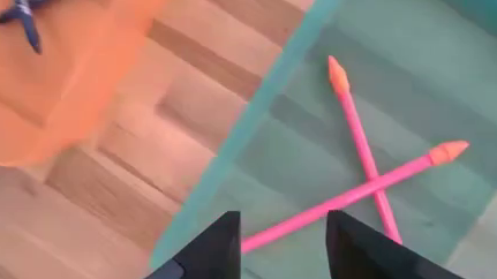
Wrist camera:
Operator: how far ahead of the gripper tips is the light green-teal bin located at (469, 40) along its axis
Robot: 0.175 m
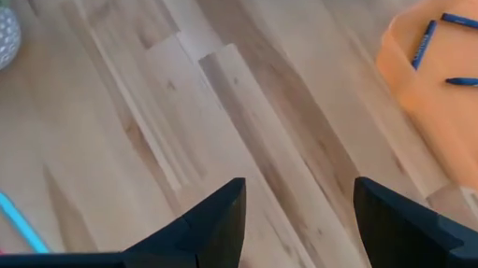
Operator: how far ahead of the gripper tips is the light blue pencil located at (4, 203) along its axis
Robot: 0.169 m
